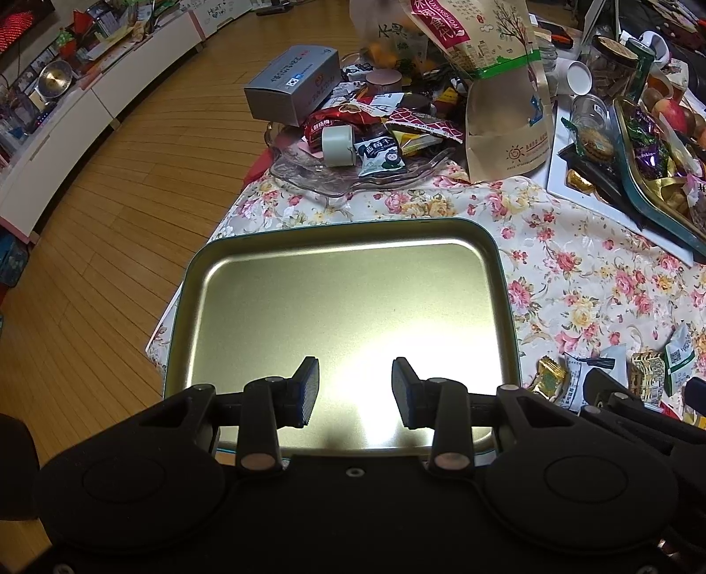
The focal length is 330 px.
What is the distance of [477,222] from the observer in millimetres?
305

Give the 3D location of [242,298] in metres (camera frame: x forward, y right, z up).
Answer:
(0.312, -0.112, -0.010)

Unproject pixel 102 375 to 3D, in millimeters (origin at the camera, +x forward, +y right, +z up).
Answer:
(626, -642, -222)

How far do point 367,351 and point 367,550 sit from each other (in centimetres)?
23.7

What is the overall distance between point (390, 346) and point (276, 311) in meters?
0.110

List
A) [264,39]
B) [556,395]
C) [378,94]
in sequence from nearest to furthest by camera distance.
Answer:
[556,395], [378,94], [264,39]

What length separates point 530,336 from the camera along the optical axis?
26.0 cm

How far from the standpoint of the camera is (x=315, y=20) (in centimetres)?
133.4

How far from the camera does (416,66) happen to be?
365mm

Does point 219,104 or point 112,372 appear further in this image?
point 219,104

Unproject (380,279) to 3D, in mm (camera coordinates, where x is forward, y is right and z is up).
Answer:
(301, 22, 8)

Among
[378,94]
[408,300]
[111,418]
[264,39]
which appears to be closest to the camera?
[408,300]

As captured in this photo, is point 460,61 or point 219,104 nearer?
point 460,61

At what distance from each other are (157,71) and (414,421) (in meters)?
1.914

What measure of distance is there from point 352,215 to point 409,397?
0.806ft

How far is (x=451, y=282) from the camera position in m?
0.290

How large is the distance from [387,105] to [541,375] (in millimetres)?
339

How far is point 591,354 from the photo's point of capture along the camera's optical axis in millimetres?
242

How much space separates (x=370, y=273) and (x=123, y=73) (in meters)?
1.685

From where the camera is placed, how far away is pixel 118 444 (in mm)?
54

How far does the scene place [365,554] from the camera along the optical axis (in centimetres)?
3.8

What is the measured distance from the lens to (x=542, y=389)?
0.743ft

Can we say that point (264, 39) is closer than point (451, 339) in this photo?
No
